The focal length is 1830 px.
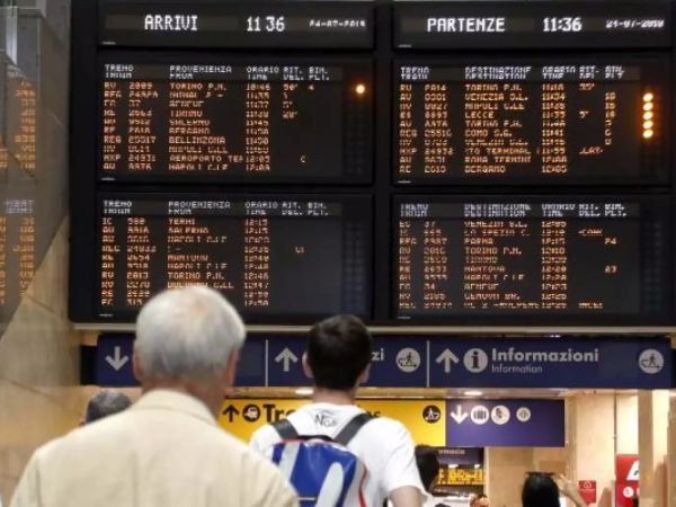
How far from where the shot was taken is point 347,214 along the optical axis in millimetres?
11285

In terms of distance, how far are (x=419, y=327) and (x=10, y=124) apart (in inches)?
110

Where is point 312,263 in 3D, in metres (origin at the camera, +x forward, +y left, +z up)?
(11.23, 0.16, -0.06)

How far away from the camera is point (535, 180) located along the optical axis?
11.2 meters

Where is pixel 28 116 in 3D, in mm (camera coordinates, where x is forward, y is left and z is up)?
(10839, 1839, 814)

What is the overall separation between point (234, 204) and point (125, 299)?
894mm

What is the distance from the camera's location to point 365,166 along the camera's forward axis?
1133 centimetres

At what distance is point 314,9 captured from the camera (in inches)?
453

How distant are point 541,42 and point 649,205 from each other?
1.22 m

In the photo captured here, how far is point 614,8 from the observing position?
11.6m

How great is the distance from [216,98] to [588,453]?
22.8 feet

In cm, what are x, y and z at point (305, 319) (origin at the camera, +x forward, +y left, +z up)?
(1126, 20, -41)

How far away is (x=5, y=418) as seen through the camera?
10252mm

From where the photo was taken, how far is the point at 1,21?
423 inches

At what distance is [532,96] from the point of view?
11.3m

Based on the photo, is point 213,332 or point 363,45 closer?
point 213,332

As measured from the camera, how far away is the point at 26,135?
10792 millimetres

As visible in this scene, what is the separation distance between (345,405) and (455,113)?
21.9ft

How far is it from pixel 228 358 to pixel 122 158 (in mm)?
8294

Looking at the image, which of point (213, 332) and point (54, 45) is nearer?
point (213, 332)

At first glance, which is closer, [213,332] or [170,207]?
[213,332]
